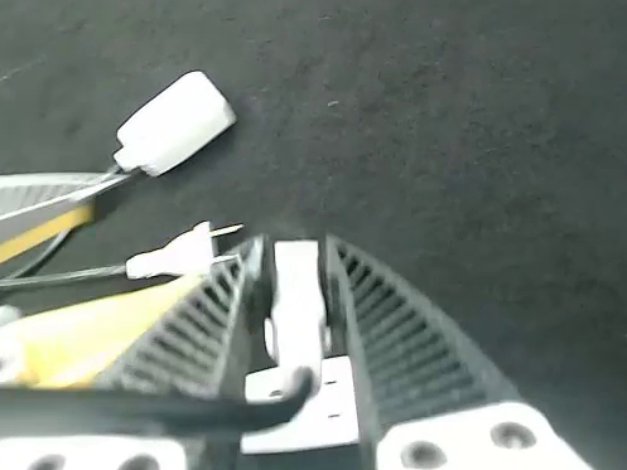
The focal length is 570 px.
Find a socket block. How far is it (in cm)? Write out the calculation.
Position in the image: (175, 124)
Opposite edges: (121, 166), (219, 91)
Size in pixels = √((219 − 121)² + (166 − 91)²) = 123 px
Real size ≈ 6.4 cm
Distance = focal length × real size ÷ size in pixels = 570 × 6.4 ÷ 123 = 29.7 cm
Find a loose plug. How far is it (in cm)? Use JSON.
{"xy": [181, 251], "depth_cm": 26.8}
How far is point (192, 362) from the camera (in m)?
0.09
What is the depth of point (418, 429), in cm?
7.7
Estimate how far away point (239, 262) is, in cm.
12.1
